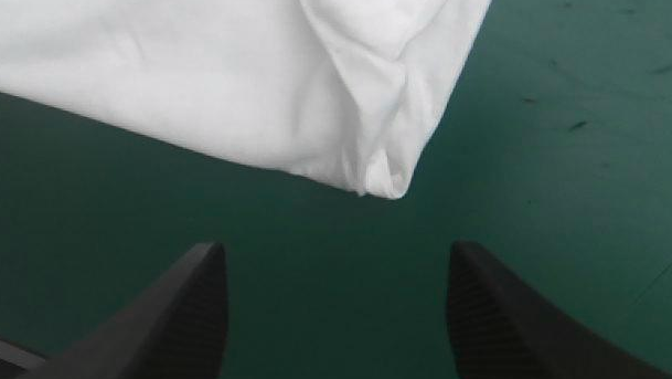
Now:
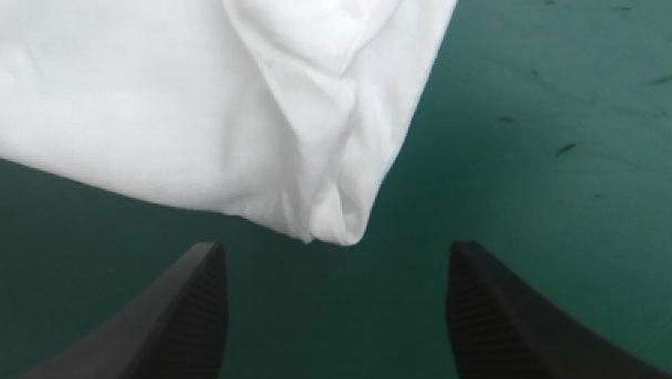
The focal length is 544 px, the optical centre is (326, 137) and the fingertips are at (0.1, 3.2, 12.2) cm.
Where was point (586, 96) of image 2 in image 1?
[596, 83]
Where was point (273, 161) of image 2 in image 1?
[335, 129]
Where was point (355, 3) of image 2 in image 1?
[409, 4]
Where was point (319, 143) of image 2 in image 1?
[376, 113]
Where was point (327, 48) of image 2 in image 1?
[385, 38]
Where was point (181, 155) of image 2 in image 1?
[257, 123]
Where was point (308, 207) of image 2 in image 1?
[364, 165]
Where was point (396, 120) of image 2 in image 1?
[436, 99]
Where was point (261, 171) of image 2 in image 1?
[325, 136]
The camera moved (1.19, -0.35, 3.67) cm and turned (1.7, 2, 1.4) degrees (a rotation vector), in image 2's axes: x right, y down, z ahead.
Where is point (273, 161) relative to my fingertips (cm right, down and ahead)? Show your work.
Match in image 1: (335, 129)
Lens distortion: small
Without the rotation = (335, 129) rotated by (-1.7, -2, -1.4) degrees = (316, 145)
Disparity in x = 316 − 273 = 43 px
Pixels from centre = 316 − 326 = -10 px
Depth = (focal length × move right − pixels from centre × move ahead) ÷ disparity = (544 × 1.19 − (-10) × 3.67) ÷ 43 = (647.36 − (-36.7)) ÷ 43 = 684.06 ÷ 43 = 15.9 cm
Right of the camera = (x − centre x) × depth ÷ focal length = (273 − 326) × 15.9 ÷ 544 = -1.5 cm
Down from the camera = (y − centre y) × depth ÷ focal length = (161 − 137) × 15.9 ÷ 544 = 0.7 cm
From the fingertips = (right, down, depth) − fingertips = (-1.5, 0.7, 15.9) − (0.1, 3.2, 12.2) = (-1.6, -2.5, 3.7) cm
Is that point where the fingertips would close? no
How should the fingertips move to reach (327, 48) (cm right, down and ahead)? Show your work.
Match in image 1: (385, 38)
Lens distortion: small
Without the rotation = (385, 38) rotated by (-1.7, -2, -1.4) degrees = (363, 54)
Disparity in x = 363 − 327 = 36 px
Pixels from centre = 363 − 326 = 37 px
Depth = (focal length × move right − pixels from centre × move ahead) ÷ disparity = (544 × 1.19 − 37 × 3.67) ÷ 36 = (647.36 − 135.79) ÷ 36 = 511.57 ÷ 36 = 14.2 cm
Right of the camera = (x − centre x) × depth ÷ focal length = (327 − 326) × 14.2 ÷ 544 = 0.0 cm
Down from the camera = (y − centre y) × depth ÷ focal length = (48 − 137) × 14.2 ÷ 544 = -2.3 cm
From the fingertips = (right, down, depth) − fingertips = (0.0, -2.3, 14.2) − (0.1, 3.2, 12.2) = (-0.1, -5.5, 2.0) cm
Is that point where the fingertips would close? no
